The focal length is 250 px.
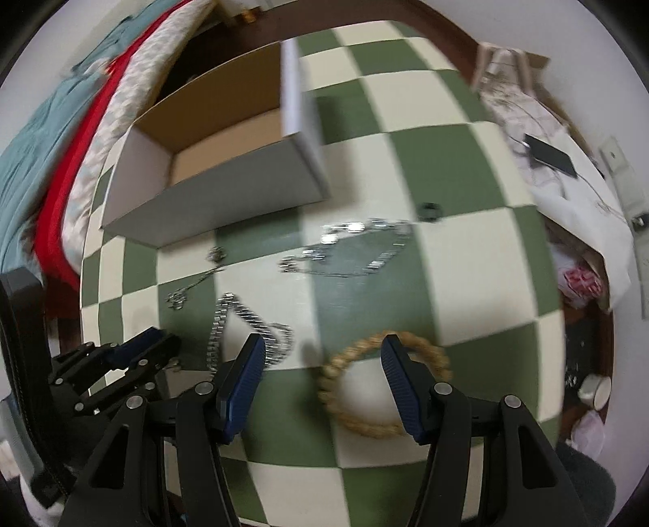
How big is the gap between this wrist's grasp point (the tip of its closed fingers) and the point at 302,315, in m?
0.040

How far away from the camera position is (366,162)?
0.560 ft

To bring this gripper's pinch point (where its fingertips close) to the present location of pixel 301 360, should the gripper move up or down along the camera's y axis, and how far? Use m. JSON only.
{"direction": "down", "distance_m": 0.020}

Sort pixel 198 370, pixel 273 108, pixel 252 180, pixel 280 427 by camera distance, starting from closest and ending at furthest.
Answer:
pixel 252 180, pixel 280 427, pixel 198 370, pixel 273 108

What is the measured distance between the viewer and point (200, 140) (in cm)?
22.0

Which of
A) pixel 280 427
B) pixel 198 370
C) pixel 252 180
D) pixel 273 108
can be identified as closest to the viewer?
pixel 252 180

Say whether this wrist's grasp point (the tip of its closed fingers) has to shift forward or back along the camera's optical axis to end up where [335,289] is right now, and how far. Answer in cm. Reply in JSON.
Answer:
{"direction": "forward", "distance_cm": 3.3}

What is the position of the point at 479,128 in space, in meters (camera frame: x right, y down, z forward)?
(0.131, -0.123, 0.152)

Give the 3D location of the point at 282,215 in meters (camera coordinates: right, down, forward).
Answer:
(-0.030, -0.044, 0.180)

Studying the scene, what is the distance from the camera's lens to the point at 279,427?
15.6 cm

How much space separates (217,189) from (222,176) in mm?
15

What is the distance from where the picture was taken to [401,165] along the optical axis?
6.45 inches

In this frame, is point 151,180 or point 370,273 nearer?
point 370,273

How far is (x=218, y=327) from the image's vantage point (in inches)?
7.07

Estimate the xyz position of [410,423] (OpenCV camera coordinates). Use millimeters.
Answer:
(27, 46, 65)

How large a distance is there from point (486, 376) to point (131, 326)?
0.325 meters

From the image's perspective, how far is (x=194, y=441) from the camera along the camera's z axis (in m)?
0.050

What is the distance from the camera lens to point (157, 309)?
7.89 inches

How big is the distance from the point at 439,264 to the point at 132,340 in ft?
0.786

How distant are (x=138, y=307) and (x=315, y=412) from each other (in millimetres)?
206

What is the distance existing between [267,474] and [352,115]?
307 millimetres

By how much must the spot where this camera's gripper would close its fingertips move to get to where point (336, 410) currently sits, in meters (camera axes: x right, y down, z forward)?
(0.007, 0.050, 0.015)

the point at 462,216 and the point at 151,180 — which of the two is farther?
the point at 151,180

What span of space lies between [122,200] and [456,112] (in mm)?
304

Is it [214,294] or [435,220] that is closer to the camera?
[435,220]

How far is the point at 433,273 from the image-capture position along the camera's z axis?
148 mm

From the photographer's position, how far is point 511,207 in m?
0.139
